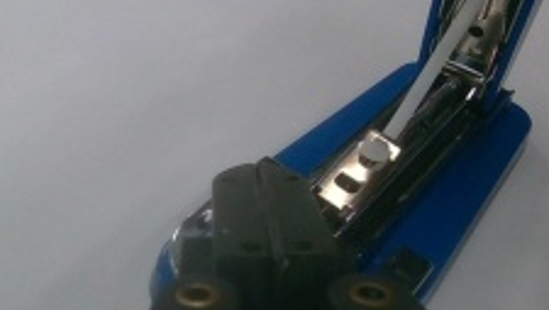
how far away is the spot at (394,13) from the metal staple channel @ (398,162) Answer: 12.5 cm
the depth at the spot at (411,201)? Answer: 14.3 cm
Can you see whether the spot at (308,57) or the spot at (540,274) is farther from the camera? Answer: the spot at (308,57)
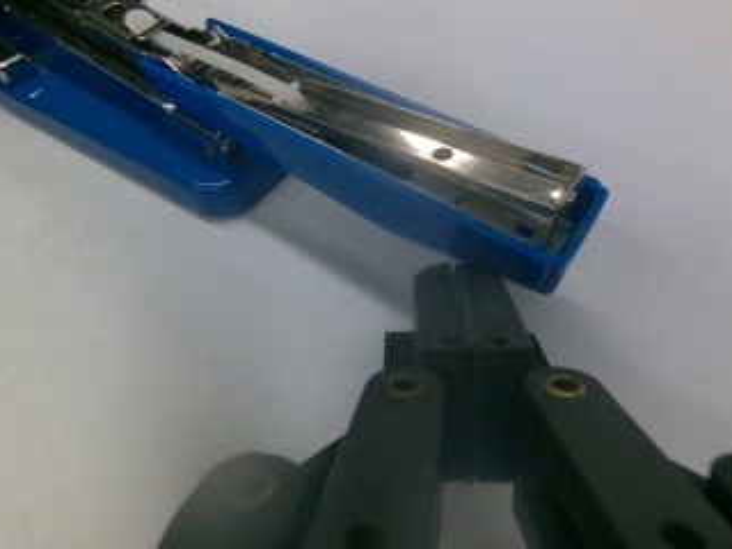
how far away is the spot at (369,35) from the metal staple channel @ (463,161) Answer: 11.4 cm
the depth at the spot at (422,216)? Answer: 10.1 cm
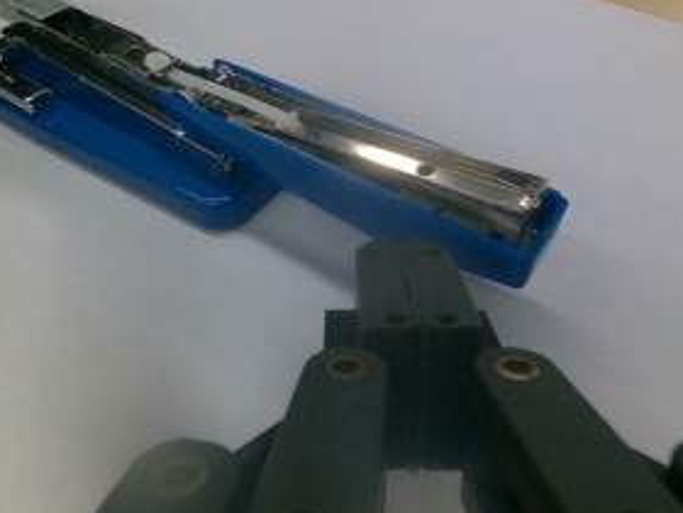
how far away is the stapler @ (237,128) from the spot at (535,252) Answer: 8.3 cm
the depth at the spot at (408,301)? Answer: 7.9 cm
